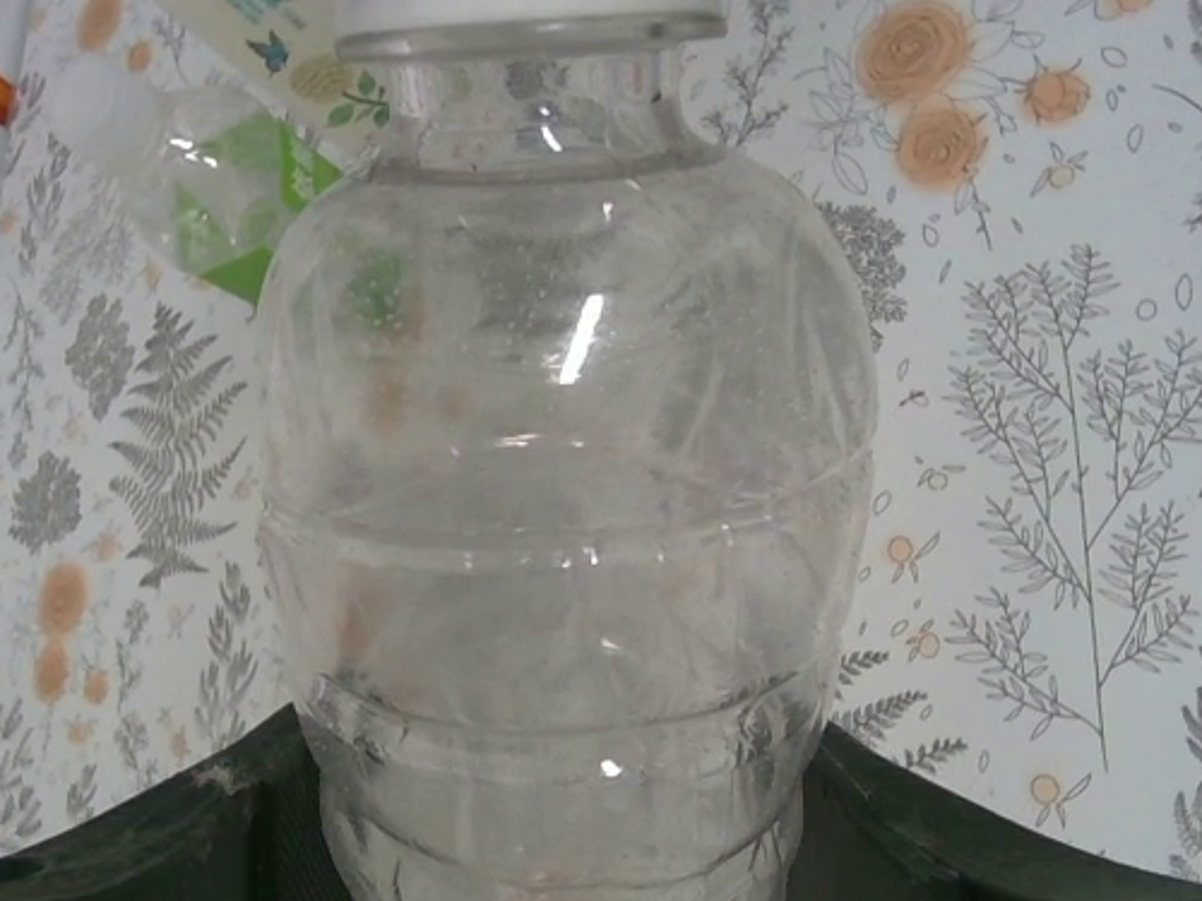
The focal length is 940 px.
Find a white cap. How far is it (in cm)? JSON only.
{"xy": [106, 109], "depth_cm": 30.5}
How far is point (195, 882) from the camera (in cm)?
7.9
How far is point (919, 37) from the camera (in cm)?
34.4
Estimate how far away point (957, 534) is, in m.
0.316
